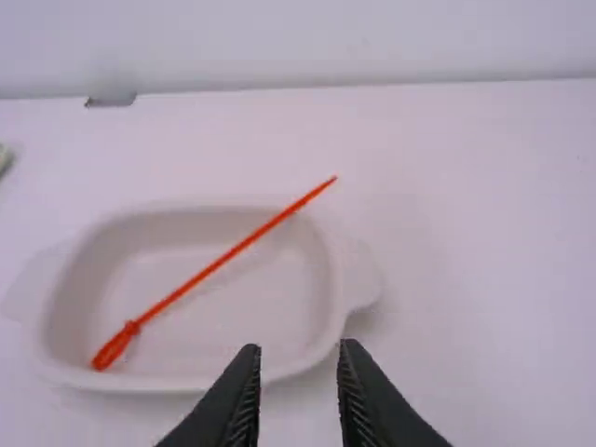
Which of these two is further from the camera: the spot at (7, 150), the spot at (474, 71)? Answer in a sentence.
Out of the spot at (7, 150) and the spot at (474, 71), the one further from the camera is the spot at (474, 71).
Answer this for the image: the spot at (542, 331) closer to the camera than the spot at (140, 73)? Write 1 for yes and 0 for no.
1
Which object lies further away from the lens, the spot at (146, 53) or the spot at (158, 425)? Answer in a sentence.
When the spot at (146, 53) and the spot at (158, 425) are compared by camera distance, the farther is the spot at (146, 53).
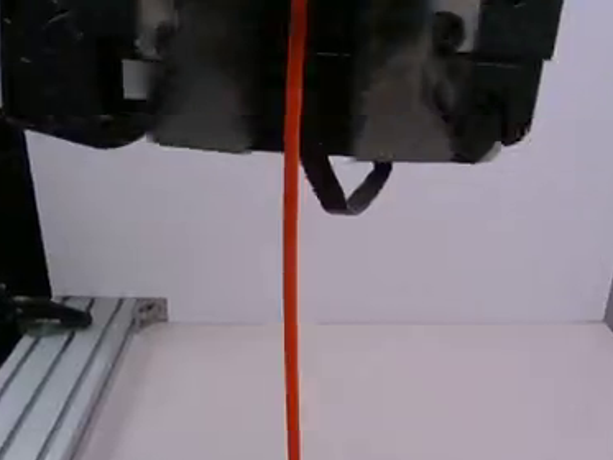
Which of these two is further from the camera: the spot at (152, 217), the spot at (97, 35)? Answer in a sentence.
Out of the spot at (152, 217) and the spot at (97, 35), the one further from the camera is the spot at (152, 217).
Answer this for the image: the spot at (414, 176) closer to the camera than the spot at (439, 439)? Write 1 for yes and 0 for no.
0
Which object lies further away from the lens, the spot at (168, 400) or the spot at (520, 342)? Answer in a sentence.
When the spot at (168, 400) and the spot at (520, 342) are compared by camera distance, the farther is the spot at (520, 342).
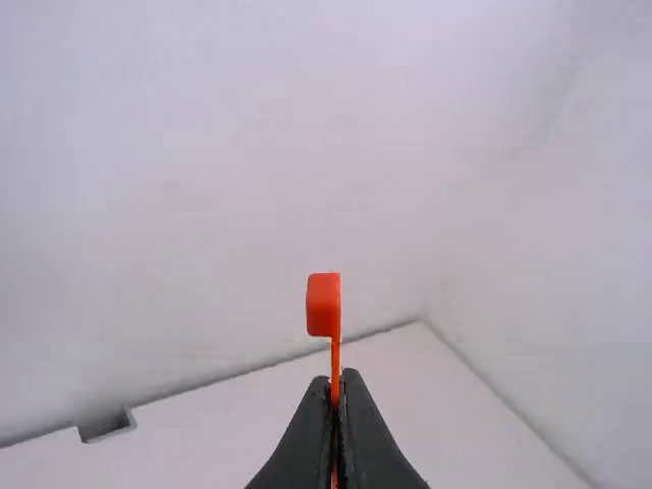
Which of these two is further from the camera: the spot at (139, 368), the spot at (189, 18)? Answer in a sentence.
Out of the spot at (139, 368) and the spot at (189, 18), the one further from the camera is the spot at (139, 368).
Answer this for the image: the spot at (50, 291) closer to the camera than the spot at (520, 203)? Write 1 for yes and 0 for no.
1
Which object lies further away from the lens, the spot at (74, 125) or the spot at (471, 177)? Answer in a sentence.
When the spot at (74, 125) and the spot at (471, 177) are compared by camera distance, the farther is the spot at (471, 177).
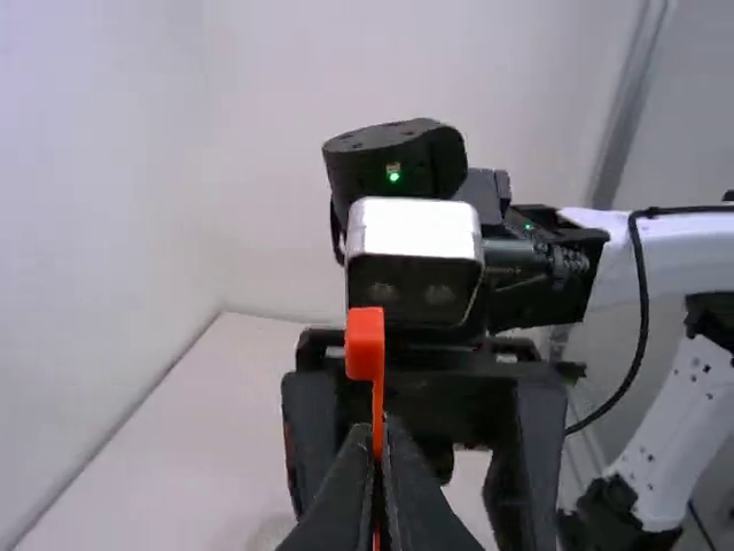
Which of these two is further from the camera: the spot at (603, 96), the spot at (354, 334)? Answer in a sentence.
Out of the spot at (603, 96) and the spot at (354, 334), the one further from the camera is the spot at (603, 96).
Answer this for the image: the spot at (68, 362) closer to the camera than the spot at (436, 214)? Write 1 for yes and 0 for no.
0
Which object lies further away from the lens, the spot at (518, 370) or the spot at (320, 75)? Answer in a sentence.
When the spot at (518, 370) and the spot at (320, 75) are compared by camera distance, the farther is the spot at (320, 75).
